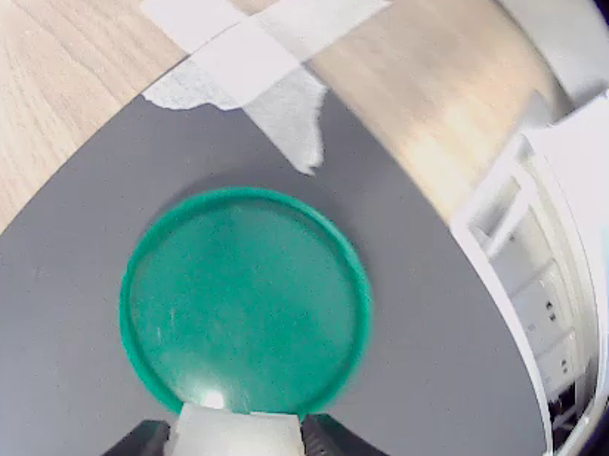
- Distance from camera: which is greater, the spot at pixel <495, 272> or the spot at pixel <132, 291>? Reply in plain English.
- Of the pair the spot at pixel <495, 272> and the spot at pixel <132, 291>, the one farther out is the spot at pixel <495, 272>.
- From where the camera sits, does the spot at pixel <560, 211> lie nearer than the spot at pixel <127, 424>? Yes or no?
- no
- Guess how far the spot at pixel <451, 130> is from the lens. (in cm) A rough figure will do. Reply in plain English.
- Relative to the camera, the spot at pixel <451, 130> sits at a depth of 16 centimeters.
